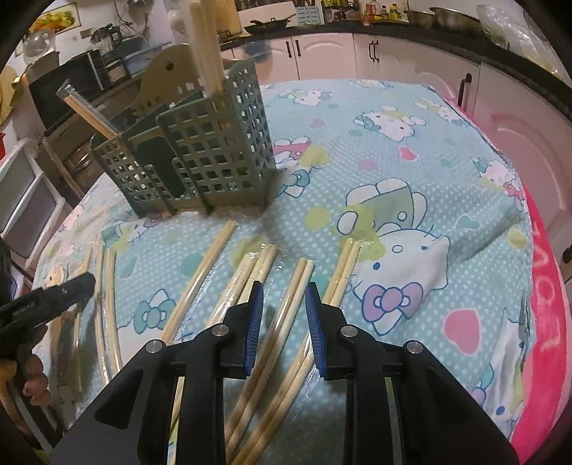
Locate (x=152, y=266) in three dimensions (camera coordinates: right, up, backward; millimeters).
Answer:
(-121, -29, -175)

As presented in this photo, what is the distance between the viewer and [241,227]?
18.2 centimetres

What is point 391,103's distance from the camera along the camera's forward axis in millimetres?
307

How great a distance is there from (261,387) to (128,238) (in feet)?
0.700

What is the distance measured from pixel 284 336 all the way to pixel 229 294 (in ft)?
0.159

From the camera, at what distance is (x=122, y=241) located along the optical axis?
20.6 centimetres

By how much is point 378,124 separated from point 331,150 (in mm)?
104

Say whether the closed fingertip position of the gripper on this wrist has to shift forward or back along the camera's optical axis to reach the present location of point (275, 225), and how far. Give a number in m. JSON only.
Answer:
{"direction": "forward", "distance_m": 0.047}

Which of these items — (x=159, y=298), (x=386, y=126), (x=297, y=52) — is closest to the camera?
(x=159, y=298)

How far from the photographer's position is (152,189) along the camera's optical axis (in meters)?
0.194

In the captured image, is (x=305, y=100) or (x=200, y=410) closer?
(x=200, y=410)

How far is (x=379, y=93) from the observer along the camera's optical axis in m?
0.344

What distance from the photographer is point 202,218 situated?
0.200 metres

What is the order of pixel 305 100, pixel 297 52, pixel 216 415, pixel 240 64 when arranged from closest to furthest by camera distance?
pixel 216 415, pixel 240 64, pixel 305 100, pixel 297 52

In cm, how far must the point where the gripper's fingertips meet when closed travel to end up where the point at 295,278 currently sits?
1.9

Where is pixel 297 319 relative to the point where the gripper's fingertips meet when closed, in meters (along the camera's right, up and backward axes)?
(0.007, -0.016, -0.001)

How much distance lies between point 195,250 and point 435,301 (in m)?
0.188

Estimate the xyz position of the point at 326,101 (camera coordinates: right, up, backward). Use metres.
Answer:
(0.075, 0.237, -0.333)

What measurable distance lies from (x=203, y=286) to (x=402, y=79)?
923mm

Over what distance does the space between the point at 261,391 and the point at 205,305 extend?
7.1cm

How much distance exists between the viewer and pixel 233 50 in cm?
106.6

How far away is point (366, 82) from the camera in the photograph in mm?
401

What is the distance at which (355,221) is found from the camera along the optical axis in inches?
6.43

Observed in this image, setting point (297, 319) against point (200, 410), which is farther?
point (297, 319)

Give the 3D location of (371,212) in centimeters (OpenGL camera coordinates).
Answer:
(6.9, 1.8, -16.4)

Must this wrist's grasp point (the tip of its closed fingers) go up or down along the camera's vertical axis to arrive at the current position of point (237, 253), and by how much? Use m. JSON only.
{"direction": "up", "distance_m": 0.023}
